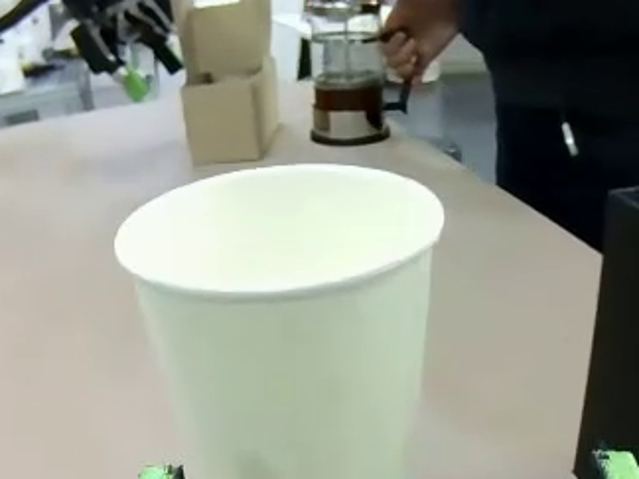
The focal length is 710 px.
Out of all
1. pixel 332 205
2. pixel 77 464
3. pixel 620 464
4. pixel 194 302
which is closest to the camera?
pixel 620 464

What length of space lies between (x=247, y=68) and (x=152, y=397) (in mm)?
562

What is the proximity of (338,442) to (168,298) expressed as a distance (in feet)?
0.191

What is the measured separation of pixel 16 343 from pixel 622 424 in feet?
1.279

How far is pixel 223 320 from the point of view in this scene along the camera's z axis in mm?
159

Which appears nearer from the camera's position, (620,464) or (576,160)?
(620,464)

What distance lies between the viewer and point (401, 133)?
0.888 metres

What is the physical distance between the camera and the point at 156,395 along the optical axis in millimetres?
404

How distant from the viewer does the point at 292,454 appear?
0.587 ft

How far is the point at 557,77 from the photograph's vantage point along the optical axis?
0.640 meters

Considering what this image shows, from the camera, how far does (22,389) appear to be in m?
0.415

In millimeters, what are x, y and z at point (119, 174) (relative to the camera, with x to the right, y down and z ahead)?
(-234, -78, 817)

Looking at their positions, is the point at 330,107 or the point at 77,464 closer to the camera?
the point at 77,464

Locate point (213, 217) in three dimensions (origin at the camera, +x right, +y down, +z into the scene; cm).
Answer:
(-3.3, -0.7, 22.4)

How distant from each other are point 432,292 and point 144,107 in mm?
794

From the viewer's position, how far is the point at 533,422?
1.163 feet

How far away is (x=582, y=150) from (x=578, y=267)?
171 millimetres

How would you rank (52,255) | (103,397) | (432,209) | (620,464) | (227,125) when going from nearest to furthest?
(620,464)
(432,209)
(103,397)
(52,255)
(227,125)

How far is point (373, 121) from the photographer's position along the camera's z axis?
0.860m

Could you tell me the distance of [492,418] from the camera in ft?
1.186

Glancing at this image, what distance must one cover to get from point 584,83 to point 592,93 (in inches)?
0.49

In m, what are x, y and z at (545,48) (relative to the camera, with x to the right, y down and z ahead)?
(0.209, -0.182, 0.637)
